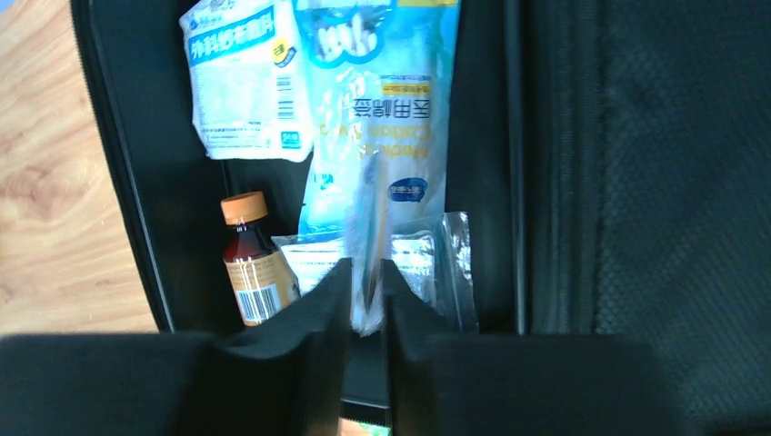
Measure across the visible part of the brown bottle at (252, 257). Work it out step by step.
Physical span ≈ 3.7 cm
Edges: (225, 266), (278, 249)
Span in the image = sqrt((278 - 225)^2 + (266 - 249)^2) = 56 px
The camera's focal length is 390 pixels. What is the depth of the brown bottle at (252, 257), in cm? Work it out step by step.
Depth = focal length * physical span / span in the image = 390 * 3.7 / 56 = 25.8 cm
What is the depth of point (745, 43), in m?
0.125
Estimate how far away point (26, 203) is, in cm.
41.1
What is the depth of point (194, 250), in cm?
26.2
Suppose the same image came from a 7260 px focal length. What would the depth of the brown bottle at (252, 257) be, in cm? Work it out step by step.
Depth = focal length * physical span / span in the image = 7260 * 3.7 / 56 = 479.7 cm
